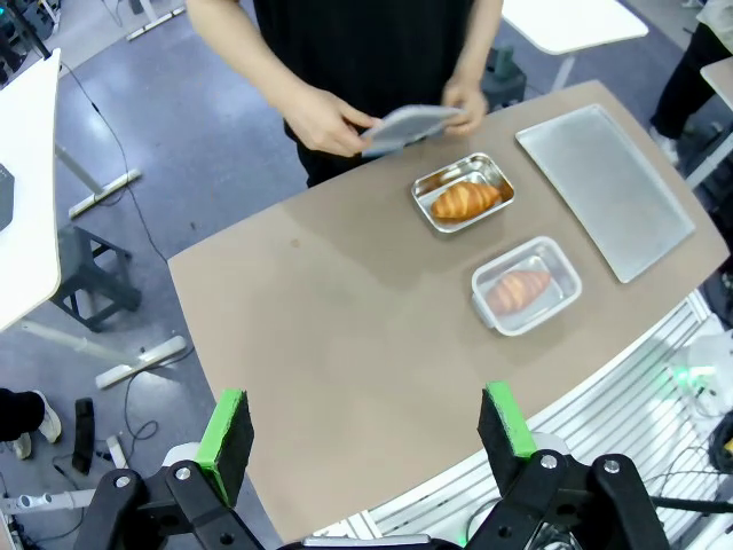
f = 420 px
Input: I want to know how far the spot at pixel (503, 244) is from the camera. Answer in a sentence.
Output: From the viewpoint of this photo, the spot at pixel (503, 244) is 78.2 cm away.
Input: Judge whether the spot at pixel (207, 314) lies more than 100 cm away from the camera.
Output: No.
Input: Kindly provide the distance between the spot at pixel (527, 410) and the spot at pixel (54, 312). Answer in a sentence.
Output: The real-world distance between the spot at pixel (527, 410) and the spot at pixel (54, 312) is approximately 215.5 cm.
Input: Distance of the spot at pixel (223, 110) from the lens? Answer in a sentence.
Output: Measured from the camera, the spot at pixel (223, 110) is 204.5 cm away.
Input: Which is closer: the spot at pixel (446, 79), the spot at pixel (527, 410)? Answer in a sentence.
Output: Between the spot at pixel (446, 79) and the spot at pixel (527, 410), the one more in the foreground is the spot at pixel (527, 410).
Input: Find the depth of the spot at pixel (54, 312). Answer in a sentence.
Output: The distance from the camera to the spot at pixel (54, 312) is 171.0 cm.
